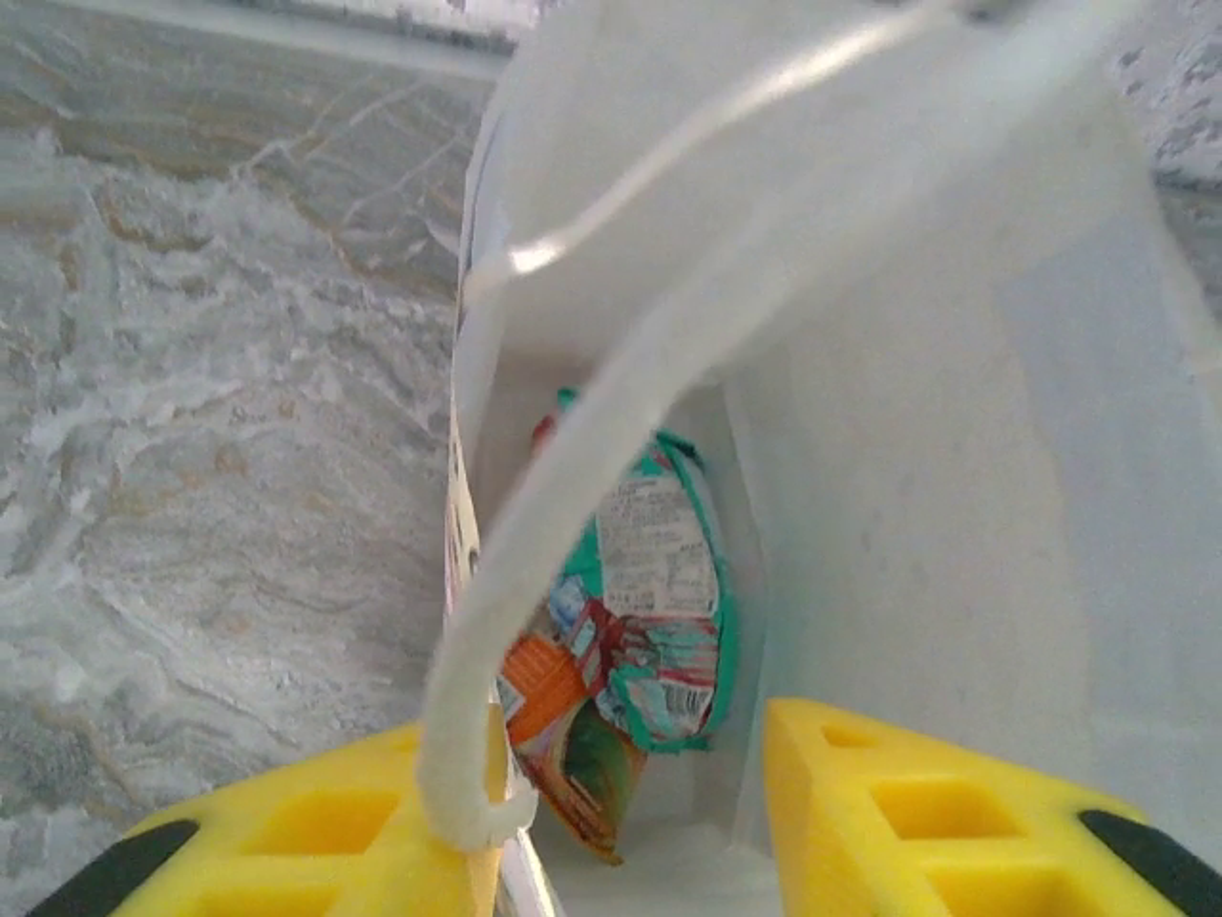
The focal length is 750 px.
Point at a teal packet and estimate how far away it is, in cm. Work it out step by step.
Pixel: (642, 600)
Edge pixels: (550, 616), (725, 580)
Apparent span = √((725 - 550)² + (616 - 580)²) = 179 px
Physical span ≈ 7.2 cm
Depth = focal length · physical span / apparent span = 750 · 7.2 / 179 = 30.2 cm
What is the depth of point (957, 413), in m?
0.221
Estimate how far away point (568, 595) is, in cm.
29.1
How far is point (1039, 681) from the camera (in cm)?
20.5
